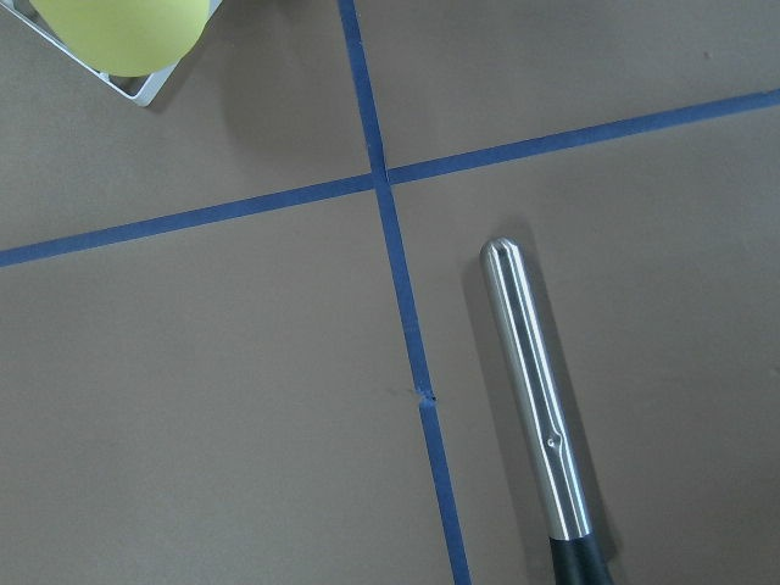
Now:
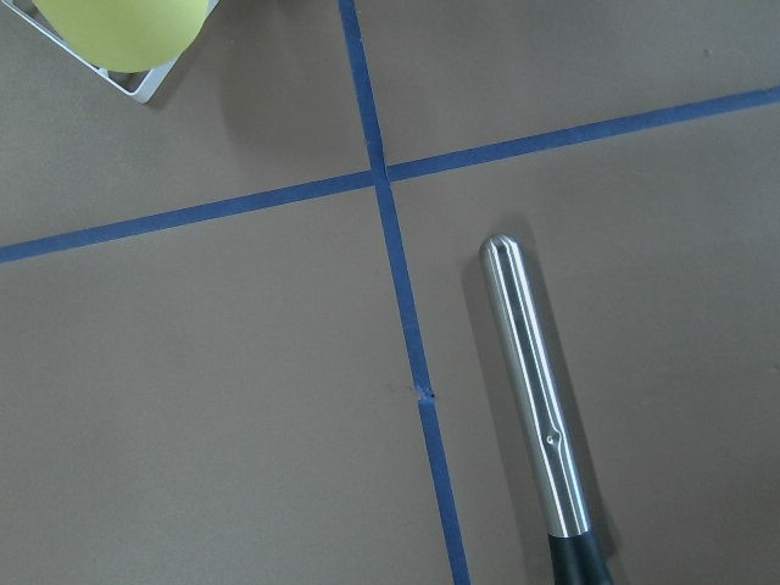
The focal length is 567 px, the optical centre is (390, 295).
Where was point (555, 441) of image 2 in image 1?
[556, 444]
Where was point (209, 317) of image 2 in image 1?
[209, 320]
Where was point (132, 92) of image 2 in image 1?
[133, 95]
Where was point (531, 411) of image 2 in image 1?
[532, 413]
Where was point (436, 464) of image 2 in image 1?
[437, 467]
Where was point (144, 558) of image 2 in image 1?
[145, 561]
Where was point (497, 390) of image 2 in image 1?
[498, 393]
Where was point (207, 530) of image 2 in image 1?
[209, 533]
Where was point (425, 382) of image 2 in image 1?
[426, 384]
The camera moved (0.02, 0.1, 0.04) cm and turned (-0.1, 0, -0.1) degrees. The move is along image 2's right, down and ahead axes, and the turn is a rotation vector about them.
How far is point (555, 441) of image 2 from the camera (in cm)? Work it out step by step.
Same point in image 1: (556, 444)
Lens distortion: small
Corrected for the turn = (556, 444) rotated by (0.1, 0, 0.1) degrees = (556, 443)
Disparity in y = 443 − 441 = 2 px, too small to triangulate
Depth by eye ≈ 32.4 cm
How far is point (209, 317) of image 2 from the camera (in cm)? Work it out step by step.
Same point in image 1: (209, 320)
Lens distortion: small
Corrected for the turn = (209, 320) rotated by (0.1, 0, 0.1) degrees = (209, 319)
Disparity in y = 319 − 317 = 2 px, too small to triangulate
Depth by eye ≈ 35.0 cm
